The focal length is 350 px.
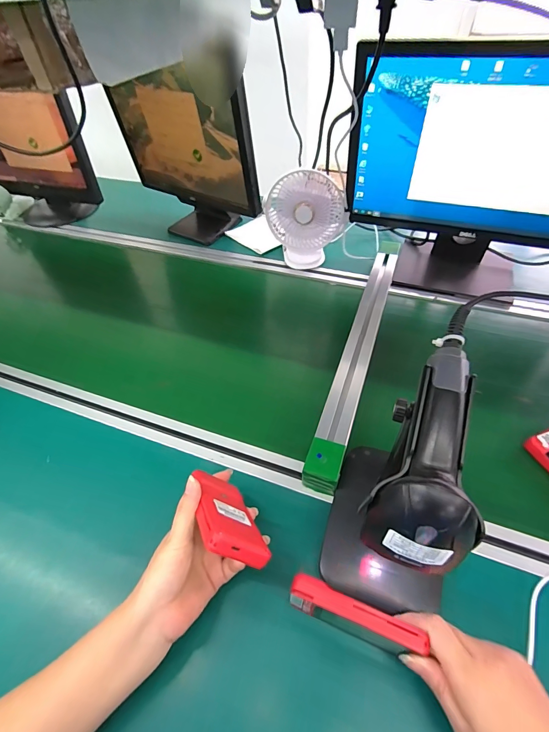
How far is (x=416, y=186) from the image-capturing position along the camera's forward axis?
2.023ft

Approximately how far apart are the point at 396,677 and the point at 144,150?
3.388 feet

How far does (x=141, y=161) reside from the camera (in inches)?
33.70

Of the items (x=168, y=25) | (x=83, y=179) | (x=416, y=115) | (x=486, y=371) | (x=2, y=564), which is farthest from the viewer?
(x=83, y=179)

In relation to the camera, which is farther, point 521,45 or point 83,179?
point 83,179

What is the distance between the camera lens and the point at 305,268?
777 mm

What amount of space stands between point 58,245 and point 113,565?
3.141ft

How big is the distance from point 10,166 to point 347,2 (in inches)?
37.80

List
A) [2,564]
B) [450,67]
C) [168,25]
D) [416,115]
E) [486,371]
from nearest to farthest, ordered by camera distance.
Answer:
[168,25]
[2,564]
[450,67]
[416,115]
[486,371]

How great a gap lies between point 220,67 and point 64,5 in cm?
35.1

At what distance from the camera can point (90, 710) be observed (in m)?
0.271

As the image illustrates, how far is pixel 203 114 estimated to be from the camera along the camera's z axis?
0.659 m

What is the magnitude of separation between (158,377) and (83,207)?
684 millimetres

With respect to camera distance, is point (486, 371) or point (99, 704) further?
point (486, 371)

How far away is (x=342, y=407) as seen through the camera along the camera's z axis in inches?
18.61

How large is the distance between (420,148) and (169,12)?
41.0 centimetres

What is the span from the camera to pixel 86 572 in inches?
15.55

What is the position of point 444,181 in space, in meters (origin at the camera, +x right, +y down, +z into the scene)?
(0.291, -0.316, 0.602)

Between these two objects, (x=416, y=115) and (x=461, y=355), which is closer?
(x=461, y=355)

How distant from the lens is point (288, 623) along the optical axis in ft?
1.257

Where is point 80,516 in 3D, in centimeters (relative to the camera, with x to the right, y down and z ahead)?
(-24.9, 19.2, 45.0)

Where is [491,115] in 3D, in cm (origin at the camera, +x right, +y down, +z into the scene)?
(31.4, -36.2, 50.8)

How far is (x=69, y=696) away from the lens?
10.62 inches
